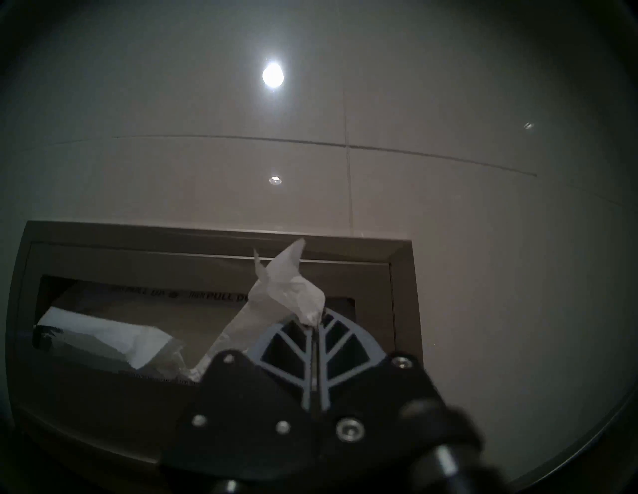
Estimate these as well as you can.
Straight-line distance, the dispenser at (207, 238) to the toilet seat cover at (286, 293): 5.3 inches.
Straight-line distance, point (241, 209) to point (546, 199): 16.3 inches.
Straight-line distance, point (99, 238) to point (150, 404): 6.5 inches.
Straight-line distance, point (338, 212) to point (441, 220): 4.6 inches.
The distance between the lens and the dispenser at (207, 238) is 8.7 inches.
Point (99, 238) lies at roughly 8.3 inches from the camera.
